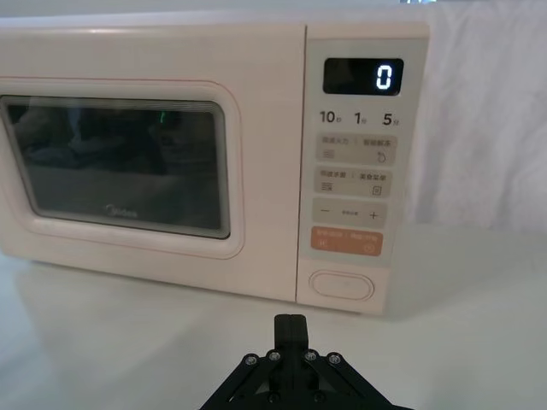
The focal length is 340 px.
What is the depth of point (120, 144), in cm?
30.1
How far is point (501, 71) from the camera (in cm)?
47.7
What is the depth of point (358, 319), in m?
0.322
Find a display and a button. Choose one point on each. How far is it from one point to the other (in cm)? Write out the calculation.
Display: at (346, 76), depth: about 23.2 cm
Button: at (352, 286), depth: about 30.1 cm
Difference across the image: about 16.3 cm
Depth difference = 30.1 - 23.2 = 6.9 cm
Total distance = sqrt(difference across the image^2 + depth difference^2) = sqrt(16.3^2 + 6.9^2) = 17.7 cm
